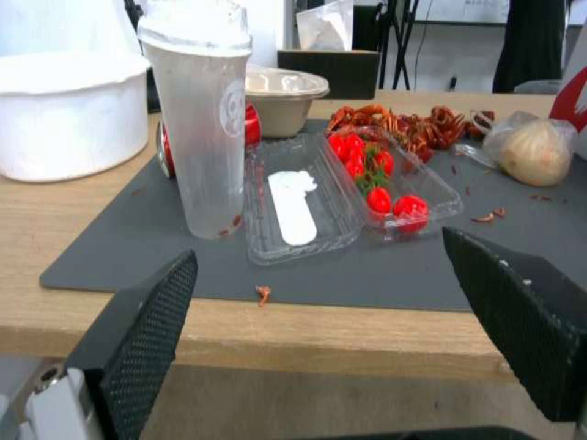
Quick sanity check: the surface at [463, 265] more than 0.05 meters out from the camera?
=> Yes
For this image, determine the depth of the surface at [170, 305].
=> Looks like 9.6 centimeters.
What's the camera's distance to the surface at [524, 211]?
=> Somewhere near 33.5 centimeters.
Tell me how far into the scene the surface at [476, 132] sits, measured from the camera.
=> Roughly 50.5 centimeters from the viewpoint.
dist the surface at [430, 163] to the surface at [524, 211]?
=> I get 12.8 centimeters.
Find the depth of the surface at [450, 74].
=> Its depth is about 272.6 centimeters.
